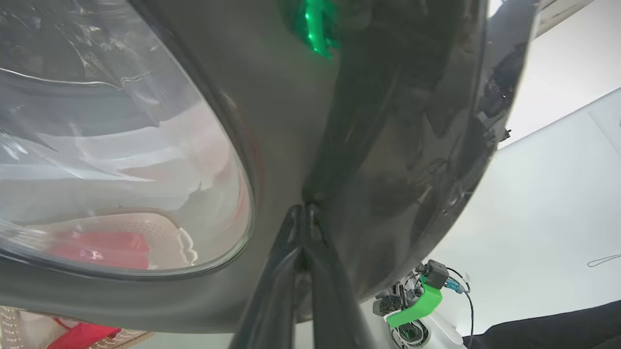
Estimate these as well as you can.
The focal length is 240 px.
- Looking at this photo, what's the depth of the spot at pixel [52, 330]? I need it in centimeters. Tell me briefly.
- Maybe 35.5 cm.
